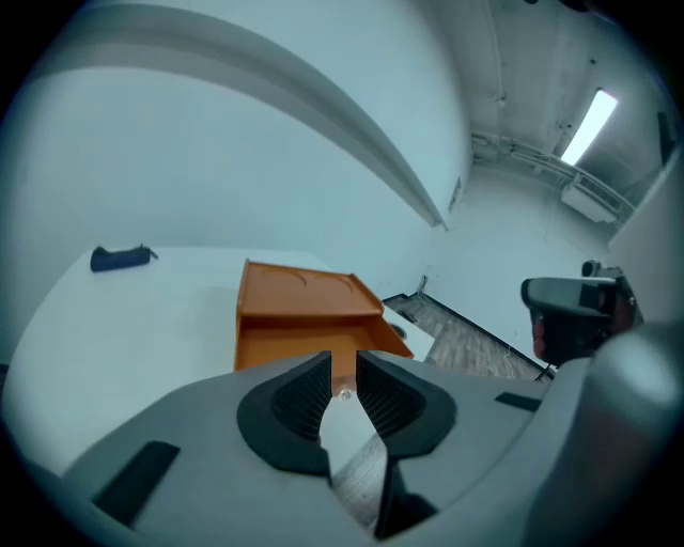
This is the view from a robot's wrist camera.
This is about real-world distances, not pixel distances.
The Euclidean distance from the spot at pixel (439, 328) to the spot at pixel (473, 160) measures 128.6 inches.
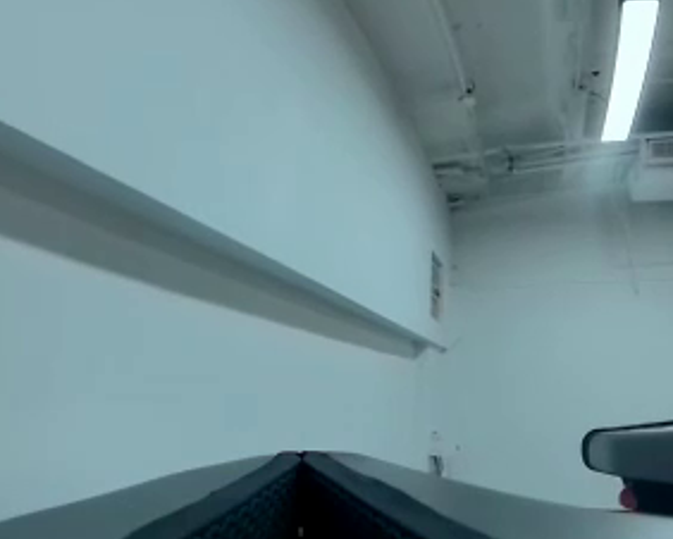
The Euclidean distance from the spot at pixel (528, 218) to the spot at pixel (545, 246) measures 13.8 inches.
